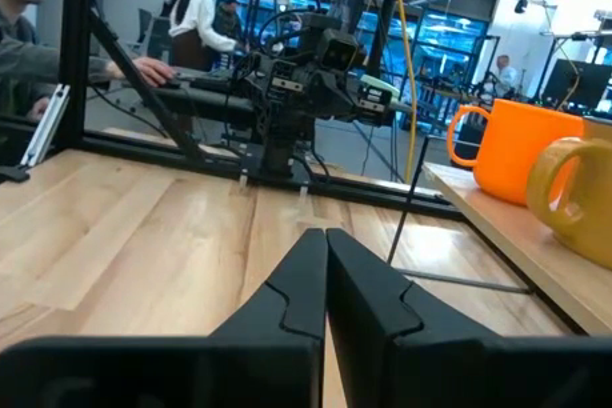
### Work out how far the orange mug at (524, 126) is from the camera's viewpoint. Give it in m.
0.386

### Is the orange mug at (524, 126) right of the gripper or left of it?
right

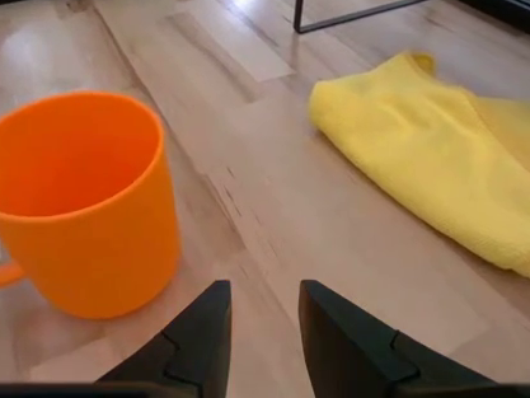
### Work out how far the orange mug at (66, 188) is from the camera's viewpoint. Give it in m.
0.226

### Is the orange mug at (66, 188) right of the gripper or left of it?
left

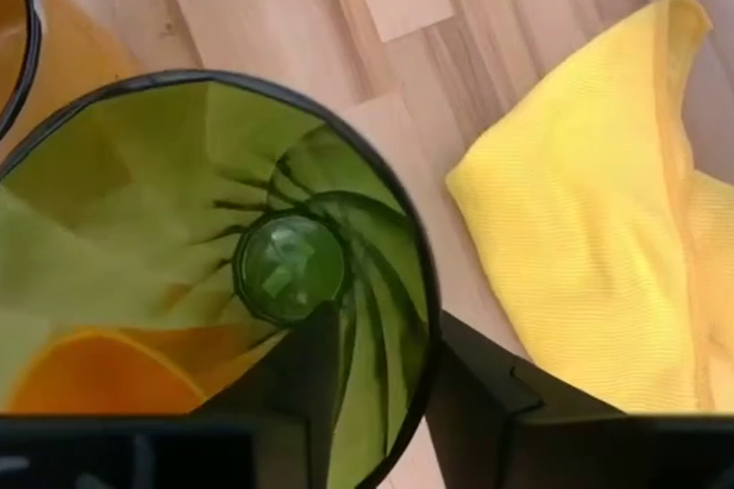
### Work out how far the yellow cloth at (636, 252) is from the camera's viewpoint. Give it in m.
0.198

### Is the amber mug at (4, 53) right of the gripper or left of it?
left

